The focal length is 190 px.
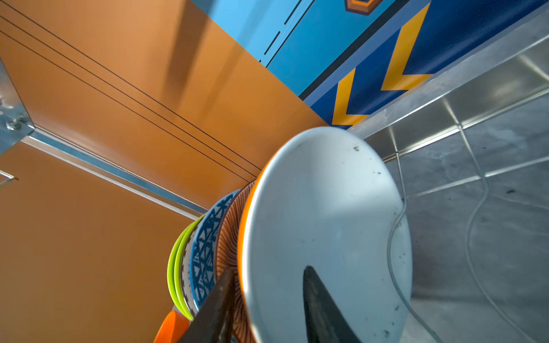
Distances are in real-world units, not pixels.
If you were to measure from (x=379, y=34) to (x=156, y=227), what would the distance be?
0.764m

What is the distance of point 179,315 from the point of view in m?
0.345

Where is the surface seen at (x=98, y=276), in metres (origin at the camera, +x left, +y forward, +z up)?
(0.487, 0.550, -0.291)

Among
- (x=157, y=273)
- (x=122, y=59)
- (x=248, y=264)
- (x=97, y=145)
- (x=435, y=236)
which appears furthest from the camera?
(x=157, y=273)

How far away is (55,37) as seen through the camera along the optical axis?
32.1 cm

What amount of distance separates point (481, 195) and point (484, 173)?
16mm

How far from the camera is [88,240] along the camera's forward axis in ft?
1.850

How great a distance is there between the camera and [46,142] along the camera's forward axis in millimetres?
567

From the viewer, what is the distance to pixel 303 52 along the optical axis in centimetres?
25.2

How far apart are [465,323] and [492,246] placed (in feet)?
0.150

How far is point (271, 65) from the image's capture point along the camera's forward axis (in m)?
0.275

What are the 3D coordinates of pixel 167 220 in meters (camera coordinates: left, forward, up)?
(0.366, 0.697, -0.179)

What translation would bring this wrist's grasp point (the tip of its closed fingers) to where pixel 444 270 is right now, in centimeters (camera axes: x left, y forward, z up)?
(-11.8, 3.4, -1.4)

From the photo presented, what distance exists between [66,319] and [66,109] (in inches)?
19.50

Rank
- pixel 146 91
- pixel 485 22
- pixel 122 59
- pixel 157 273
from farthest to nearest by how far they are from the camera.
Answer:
pixel 157 273, pixel 146 91, pixel 122 59, pixel 485 22

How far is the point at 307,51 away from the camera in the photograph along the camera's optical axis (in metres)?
0.251

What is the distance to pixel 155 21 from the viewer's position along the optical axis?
266 millimetres

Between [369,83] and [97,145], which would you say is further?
[97,145]

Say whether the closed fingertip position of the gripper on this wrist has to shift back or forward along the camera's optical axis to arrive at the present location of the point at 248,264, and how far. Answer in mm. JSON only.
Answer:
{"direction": "back", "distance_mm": 20}

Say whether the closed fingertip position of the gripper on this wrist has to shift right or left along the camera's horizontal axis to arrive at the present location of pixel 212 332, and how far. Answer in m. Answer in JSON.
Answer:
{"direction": "left", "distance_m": 0.018}

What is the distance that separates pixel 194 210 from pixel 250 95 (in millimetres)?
557

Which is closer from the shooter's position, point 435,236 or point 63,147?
point 435,236

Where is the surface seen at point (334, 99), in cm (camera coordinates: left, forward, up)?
(-10.0, 29.1, 9.6)

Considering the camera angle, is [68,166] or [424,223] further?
[68,166]

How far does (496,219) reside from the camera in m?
0.121

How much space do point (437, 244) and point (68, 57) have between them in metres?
0.578

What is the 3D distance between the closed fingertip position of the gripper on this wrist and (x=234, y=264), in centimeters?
2.4
